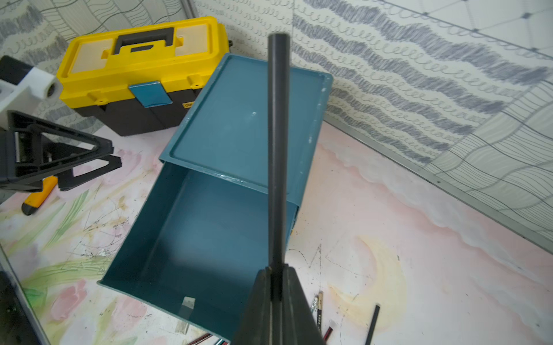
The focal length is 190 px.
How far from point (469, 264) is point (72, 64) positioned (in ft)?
2.94

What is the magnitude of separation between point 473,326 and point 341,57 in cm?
53.5

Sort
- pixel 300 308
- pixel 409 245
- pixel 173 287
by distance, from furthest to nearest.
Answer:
pixel 409 245, pixel 173 287, pixel 300 308

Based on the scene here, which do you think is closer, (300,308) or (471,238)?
(300,308)

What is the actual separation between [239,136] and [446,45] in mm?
348

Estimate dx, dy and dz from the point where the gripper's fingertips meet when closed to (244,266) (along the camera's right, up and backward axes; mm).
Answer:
(-40, -70, -160)

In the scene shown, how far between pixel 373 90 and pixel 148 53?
0.49 meters

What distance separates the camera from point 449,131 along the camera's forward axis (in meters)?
0.39

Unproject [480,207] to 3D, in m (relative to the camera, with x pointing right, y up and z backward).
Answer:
(0.471, -0.083, -0.439)

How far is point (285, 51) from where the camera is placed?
2.56 inches

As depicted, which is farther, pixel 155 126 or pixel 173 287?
pixel 155 126

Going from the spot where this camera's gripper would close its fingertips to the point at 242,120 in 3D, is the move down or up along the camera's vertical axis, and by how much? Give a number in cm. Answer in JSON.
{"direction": "up", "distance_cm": 11.3}

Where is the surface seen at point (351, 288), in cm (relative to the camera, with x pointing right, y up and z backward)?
(15.0, -21.5, -37.1)

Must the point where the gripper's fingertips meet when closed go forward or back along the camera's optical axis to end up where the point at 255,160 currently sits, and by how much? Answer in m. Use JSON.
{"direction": "forward", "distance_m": 0.146}

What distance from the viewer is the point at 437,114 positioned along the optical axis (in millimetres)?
377

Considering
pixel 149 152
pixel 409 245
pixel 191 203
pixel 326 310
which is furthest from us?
pixel 149 152

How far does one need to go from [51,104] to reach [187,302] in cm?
61.2

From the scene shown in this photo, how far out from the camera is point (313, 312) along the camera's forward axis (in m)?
0.36

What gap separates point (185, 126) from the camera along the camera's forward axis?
0.860 ft

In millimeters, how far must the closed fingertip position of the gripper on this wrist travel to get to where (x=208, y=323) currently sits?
150

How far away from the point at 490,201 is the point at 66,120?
1.08 meters

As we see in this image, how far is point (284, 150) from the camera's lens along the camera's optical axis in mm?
73

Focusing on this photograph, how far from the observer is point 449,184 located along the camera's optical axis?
465 mm

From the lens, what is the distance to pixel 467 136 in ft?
1.21

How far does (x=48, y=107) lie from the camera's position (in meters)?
0.49

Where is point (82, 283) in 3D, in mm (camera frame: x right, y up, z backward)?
(-387, -217, -391)

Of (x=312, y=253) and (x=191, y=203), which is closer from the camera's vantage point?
(x=191, y=203)
